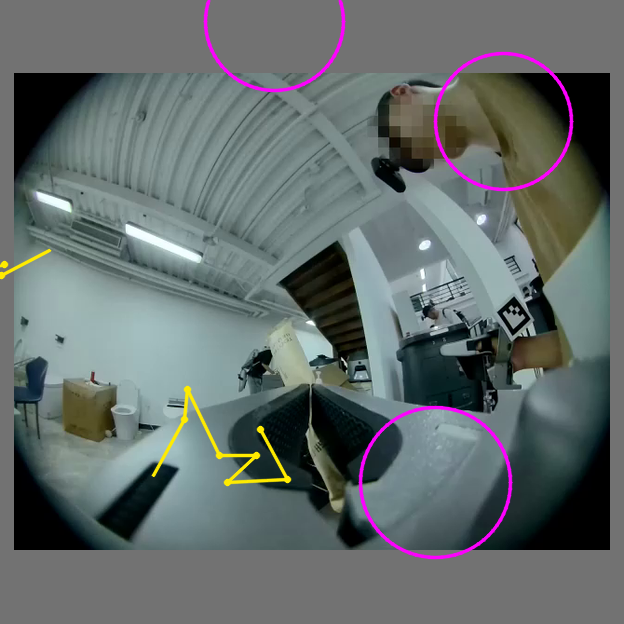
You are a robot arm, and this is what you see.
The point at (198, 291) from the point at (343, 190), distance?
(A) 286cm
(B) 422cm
A

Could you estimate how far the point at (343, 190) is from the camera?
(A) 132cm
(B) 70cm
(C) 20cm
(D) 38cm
A

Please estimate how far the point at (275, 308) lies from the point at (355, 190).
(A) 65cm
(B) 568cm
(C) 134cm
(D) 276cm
D

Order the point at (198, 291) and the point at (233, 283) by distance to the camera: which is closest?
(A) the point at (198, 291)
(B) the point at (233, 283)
A

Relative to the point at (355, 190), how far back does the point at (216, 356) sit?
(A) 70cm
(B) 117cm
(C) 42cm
B

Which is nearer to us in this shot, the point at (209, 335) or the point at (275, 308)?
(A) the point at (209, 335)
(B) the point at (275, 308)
A

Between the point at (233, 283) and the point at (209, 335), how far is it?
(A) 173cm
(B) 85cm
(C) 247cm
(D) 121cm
D

